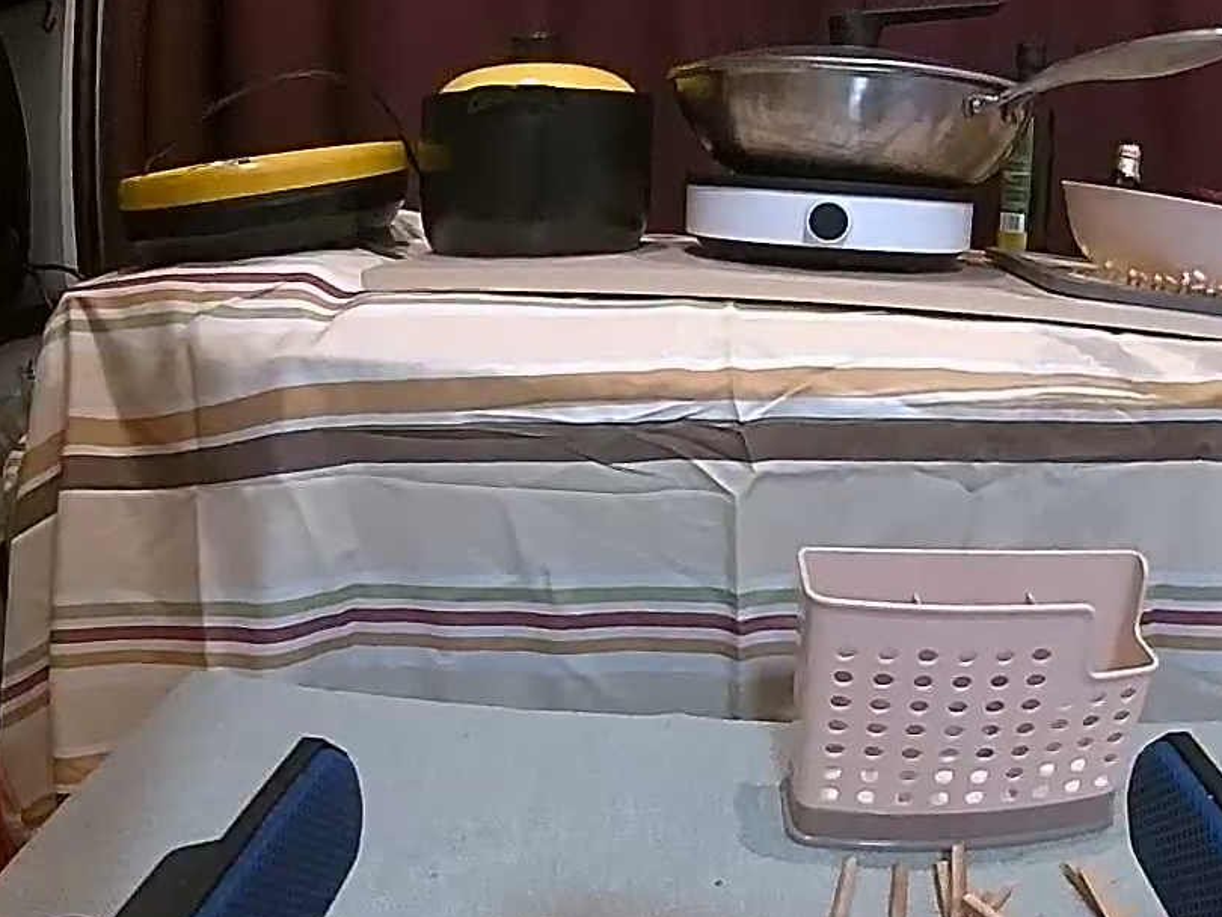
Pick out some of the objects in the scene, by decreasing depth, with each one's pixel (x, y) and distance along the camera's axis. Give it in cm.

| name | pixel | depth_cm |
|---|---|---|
| black pot | [534, 153] | 72.2 |
| white induction cooker | [813, 222] | 68.2 |

